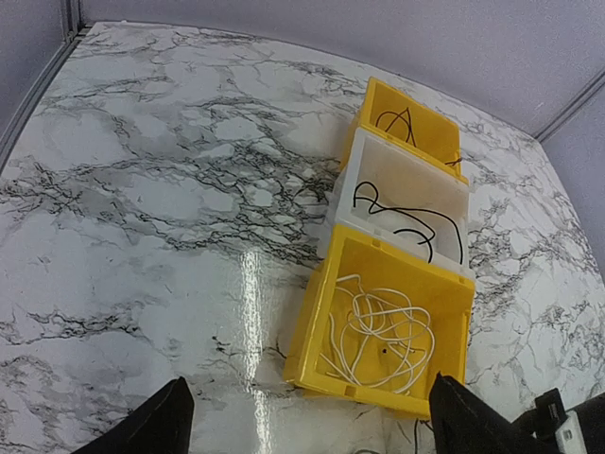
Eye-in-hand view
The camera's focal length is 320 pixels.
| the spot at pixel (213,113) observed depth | 352mm |
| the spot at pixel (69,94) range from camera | 294mm |
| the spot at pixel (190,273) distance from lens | 258mm |
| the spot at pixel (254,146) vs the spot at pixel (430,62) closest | The spot at pixel (254,146) |
